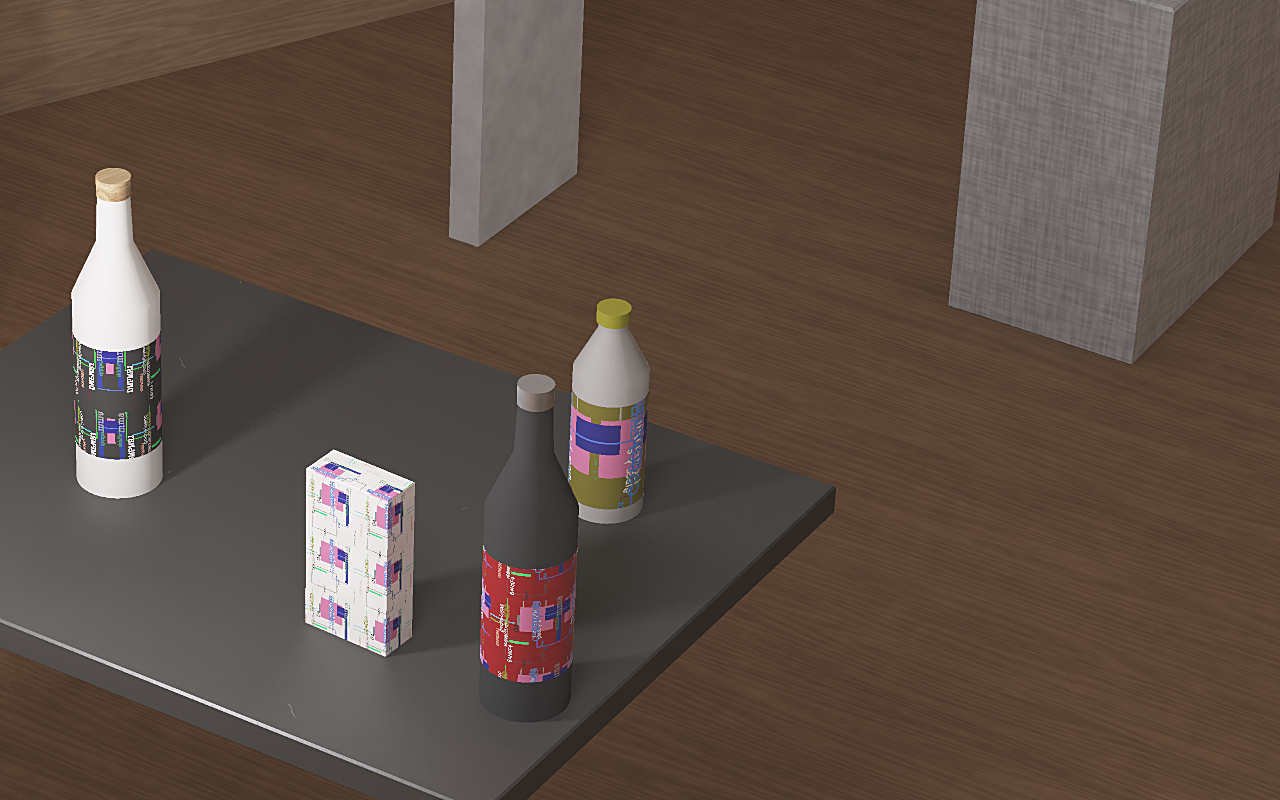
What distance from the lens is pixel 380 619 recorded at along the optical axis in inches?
140.69

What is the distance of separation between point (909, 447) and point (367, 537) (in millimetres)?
1907

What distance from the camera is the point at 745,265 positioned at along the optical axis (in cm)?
574.1

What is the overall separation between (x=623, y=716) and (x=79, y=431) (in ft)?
4.008

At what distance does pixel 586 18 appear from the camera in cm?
635.6

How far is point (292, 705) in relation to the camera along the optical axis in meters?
3.525

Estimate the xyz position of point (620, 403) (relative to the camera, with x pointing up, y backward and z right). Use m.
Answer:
(-0.003, -3.718, -0.017)

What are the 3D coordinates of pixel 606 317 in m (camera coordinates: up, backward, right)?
(0.071, -3.695, -0.029)

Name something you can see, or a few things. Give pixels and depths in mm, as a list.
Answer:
- box (359,552): 3554 mm

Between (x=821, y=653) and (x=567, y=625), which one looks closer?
(x=567, y=625)

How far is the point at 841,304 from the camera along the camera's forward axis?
5.663 meters

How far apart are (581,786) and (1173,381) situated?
118.8 cm

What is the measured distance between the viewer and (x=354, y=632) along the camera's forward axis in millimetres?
3598

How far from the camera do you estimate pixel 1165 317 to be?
5616 millimetres

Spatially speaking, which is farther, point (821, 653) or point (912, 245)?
point (912, 245)

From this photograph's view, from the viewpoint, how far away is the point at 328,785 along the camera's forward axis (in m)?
4.707

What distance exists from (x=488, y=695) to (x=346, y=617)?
0.506 feet

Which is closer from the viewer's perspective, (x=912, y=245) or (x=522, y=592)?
(x=522, y=592)
